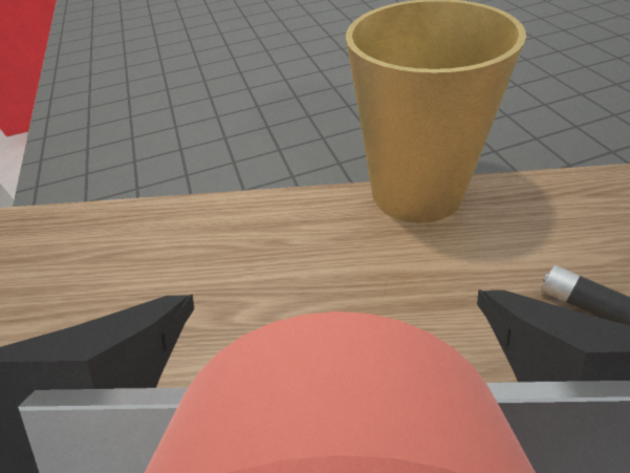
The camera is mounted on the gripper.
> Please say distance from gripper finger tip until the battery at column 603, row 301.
13 cm.
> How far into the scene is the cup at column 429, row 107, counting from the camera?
18 cm.
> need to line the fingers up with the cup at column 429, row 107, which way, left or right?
Right.
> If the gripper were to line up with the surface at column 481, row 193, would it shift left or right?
Right.
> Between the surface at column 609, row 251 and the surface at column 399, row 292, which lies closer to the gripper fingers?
The surface at column 399, row 292.
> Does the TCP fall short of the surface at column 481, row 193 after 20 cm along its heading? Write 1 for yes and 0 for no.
0
